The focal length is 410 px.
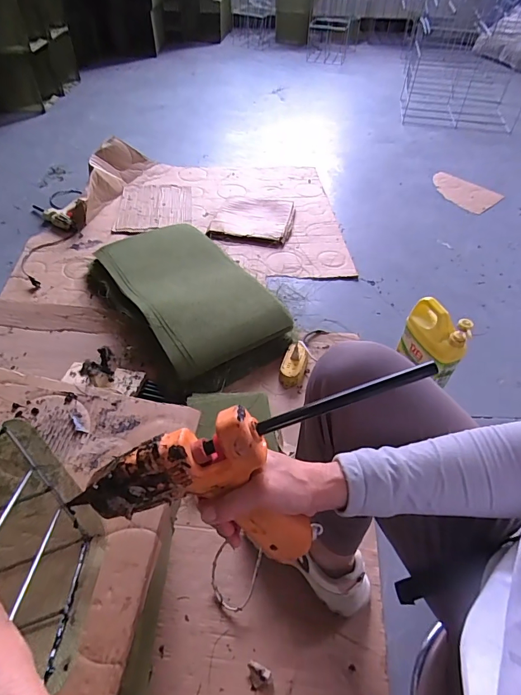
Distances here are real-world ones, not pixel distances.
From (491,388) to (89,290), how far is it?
1144 mm

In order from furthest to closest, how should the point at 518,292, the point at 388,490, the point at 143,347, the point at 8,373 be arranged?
the point at 518,292 > the point at 143,347 > the point at 8,373 > the point at 388,490

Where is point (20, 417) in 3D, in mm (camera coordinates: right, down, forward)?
(-318, 93, 539)

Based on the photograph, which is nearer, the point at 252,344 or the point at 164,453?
the point at 164,453

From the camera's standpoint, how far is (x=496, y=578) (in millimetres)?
341

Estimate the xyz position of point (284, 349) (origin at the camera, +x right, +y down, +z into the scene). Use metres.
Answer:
(0.061, 0.006, 1.066)

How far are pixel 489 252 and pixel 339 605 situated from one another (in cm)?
122.3

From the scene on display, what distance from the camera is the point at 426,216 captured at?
5.149 ft

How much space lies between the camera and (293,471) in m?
0.353

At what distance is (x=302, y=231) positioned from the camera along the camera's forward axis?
146.4 cm

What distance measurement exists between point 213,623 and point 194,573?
84mm

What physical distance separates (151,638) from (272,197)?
4.785ft

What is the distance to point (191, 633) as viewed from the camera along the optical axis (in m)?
0.670

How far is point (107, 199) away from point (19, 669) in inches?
64.28

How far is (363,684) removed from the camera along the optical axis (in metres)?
0.632

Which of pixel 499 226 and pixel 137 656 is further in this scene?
pixel 499 226

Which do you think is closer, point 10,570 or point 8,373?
point 10,570

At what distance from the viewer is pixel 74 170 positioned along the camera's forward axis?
1.723m

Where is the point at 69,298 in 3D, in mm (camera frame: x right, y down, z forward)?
(-559, -144, 1191)

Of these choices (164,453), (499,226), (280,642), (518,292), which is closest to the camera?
(164,453)

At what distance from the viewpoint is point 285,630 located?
67.9cm

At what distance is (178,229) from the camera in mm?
1339

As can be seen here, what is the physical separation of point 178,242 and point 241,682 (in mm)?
1128
